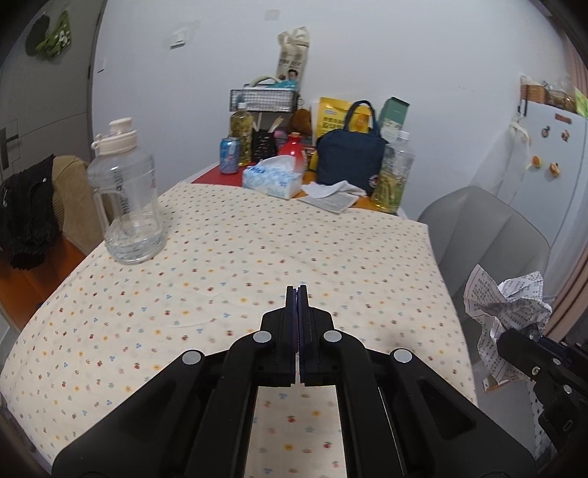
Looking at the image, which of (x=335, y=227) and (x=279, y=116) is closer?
(x=335, y=227)

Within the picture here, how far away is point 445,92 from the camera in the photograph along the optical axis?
69.0cm

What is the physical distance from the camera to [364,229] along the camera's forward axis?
1.632ft

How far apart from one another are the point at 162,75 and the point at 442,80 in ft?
4.48

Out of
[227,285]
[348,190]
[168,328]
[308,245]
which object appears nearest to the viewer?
[168,328]

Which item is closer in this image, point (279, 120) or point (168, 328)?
point (168, 328)

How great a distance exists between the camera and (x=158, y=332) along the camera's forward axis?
22.4 centimetres

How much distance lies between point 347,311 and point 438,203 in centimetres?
54.7

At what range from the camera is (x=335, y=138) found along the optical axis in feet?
2.04

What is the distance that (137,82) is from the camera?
828 millimetres

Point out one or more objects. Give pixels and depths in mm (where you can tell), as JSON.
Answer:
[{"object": "navy lunch bag", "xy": [348, 157], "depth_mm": 625}, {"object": "clear water jug", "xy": [124, 206]}, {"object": "tissue box", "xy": [271, 179], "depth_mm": 549}, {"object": "soda can", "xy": [229, 154], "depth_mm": 654}, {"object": "tall clear bottle", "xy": [393, 172]}]

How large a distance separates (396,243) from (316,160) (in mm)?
437

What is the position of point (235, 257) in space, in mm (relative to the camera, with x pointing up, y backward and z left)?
(-36, -364, 97)

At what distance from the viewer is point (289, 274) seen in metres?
0.35

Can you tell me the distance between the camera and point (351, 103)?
2.231 feet

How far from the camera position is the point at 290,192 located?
55.5cm

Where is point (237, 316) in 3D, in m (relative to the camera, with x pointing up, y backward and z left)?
(-0.103, -0.270, 0.071)

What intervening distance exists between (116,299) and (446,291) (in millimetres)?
559
